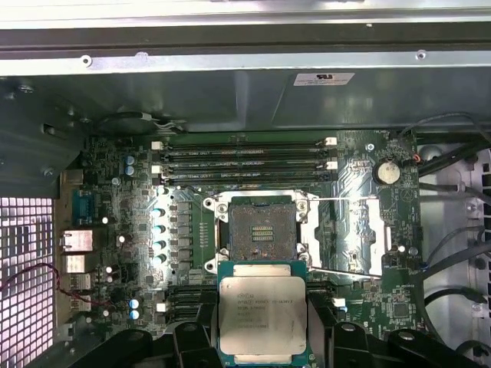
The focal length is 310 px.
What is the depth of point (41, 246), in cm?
21.9
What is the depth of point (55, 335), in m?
0.231
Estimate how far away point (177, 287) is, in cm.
26.2
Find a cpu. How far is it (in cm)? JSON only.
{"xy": [262, 314], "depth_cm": 15.0}
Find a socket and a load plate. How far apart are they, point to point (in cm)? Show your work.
Socket: pixel (258, 231), depth: about 26.8 cm
Load plate: pixel (341, 234), depth: about 27.1 cm
Difference in the image plane: about 7.4 cm
Depth difference = 27.1 - 26.8 = 0.3 cm
Distance = sqrt(difference in the image plane^2 + depth difference^2) = sqrt(7.4^2 + 0.3^2) = 7.4 cm
